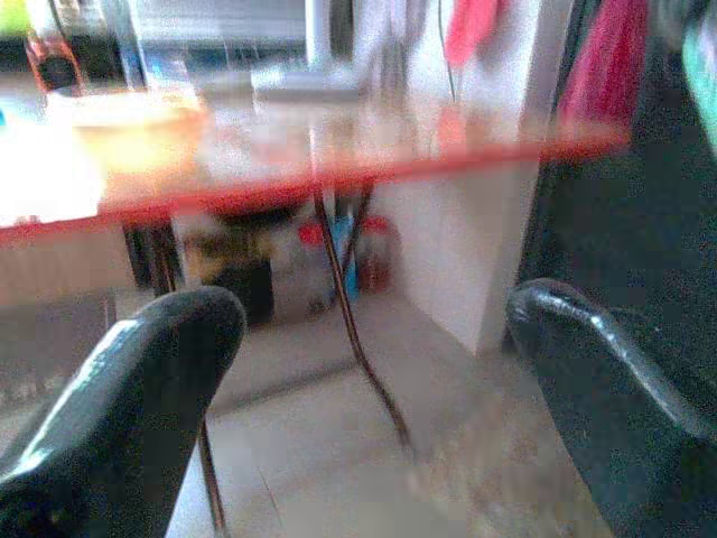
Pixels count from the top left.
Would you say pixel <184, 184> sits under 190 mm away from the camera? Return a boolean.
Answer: false
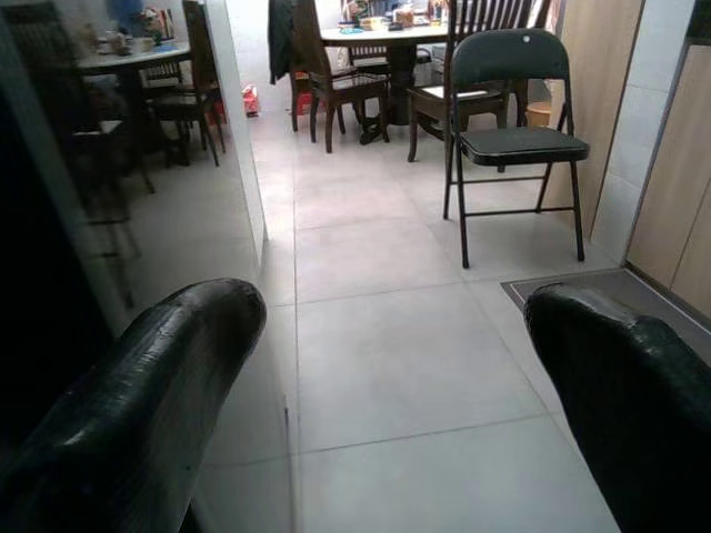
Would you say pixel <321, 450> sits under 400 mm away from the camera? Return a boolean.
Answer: false
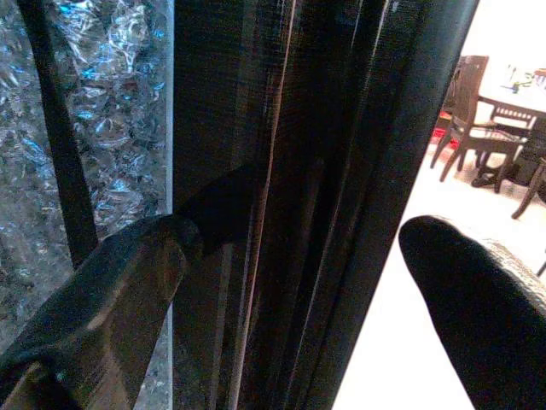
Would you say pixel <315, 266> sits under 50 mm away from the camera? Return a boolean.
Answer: false
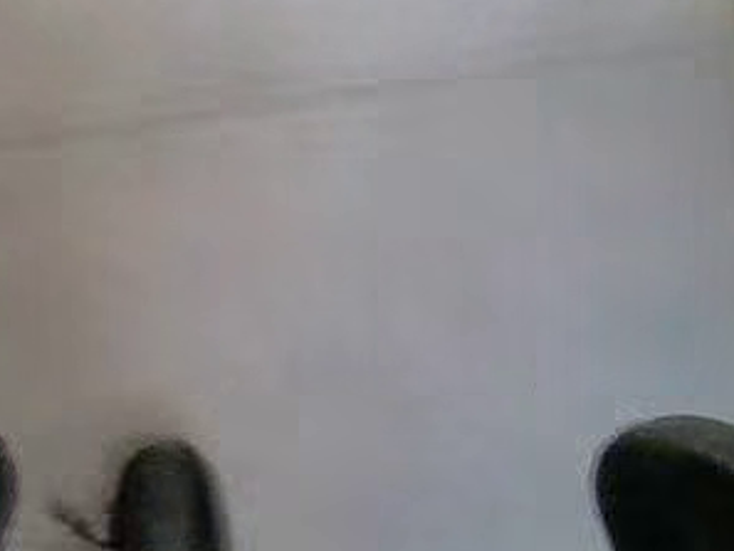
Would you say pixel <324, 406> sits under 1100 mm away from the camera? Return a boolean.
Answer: true
